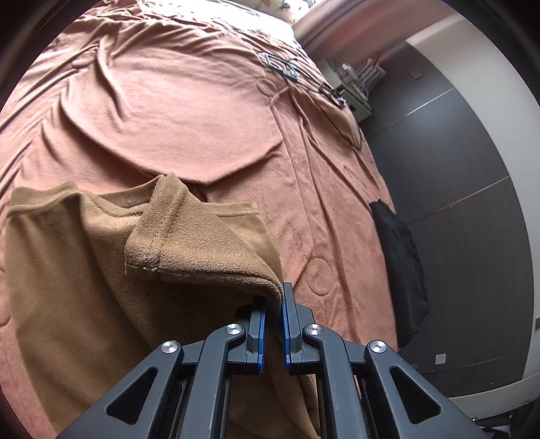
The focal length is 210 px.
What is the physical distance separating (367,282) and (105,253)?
38.3 centimetres

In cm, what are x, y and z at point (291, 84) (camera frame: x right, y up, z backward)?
(4.7, 34.7, -39.1)

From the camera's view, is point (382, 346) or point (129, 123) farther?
point (129, 123)

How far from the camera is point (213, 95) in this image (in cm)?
28.2

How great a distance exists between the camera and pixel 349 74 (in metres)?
0.961

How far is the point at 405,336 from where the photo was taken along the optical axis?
1.198ft

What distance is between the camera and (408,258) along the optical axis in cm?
47.8

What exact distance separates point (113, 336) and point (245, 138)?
294mm

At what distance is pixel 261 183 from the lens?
0.272 metres

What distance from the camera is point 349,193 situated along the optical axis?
41.6 cm

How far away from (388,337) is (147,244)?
1.504ft

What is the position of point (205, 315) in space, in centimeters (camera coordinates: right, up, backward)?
(-4.2, -5.2, -12.2)

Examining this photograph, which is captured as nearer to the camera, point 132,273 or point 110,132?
point 132,273

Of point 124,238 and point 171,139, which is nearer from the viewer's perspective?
point 124,238

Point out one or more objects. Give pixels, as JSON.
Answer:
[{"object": "stitched band", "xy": [162, 223]}]

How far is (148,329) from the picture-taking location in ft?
0.361

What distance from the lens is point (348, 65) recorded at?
0.954 metres

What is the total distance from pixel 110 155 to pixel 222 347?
213 millimetres
